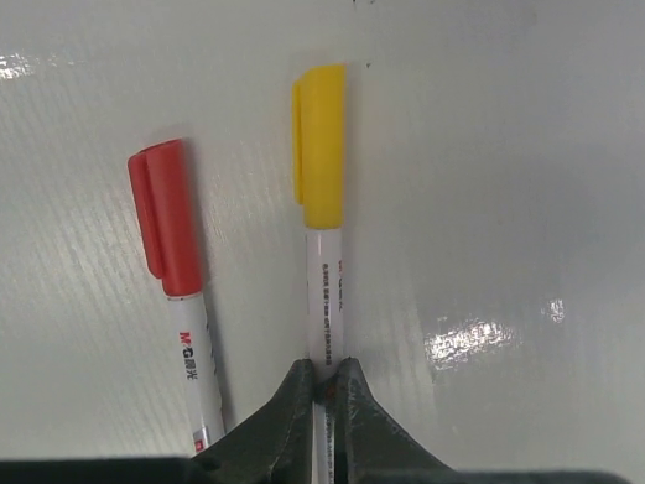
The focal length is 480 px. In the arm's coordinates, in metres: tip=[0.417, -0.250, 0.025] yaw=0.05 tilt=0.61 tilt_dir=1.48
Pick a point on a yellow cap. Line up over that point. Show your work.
Yellow cap: pixel (317, 92)
Going straight down, the gripper lands at: (327, 361)
Gap right in the picture ≈ -0.003 m
Gap up in the picture ≈ 0.079 m
Picture right, in the arm's axes = (cos(yaw), sin(yaw)) = (cos(0.05), sin(0.05)) = (0.999, 0.050)
Picture up, in the arm's axes = (-sin(yaw), cos(yaw)) = (-0.050, 0.999)
Move = gap right × picture right + gap up × picture up = -0.003 × (0.999, 0.050) + 0.079 × (-0.050, 0.999) = (-0.007, 0.079) m
New position = tip + move = (0.417, -0.250) + (-0.007, 0.079) = (0.410, -0.171) m
Length of the move = √((-0.007)² + 0.079²) = 0.079 m
Already lined up (within 0.02 m)? 0.079 ≥ 0.02, so no
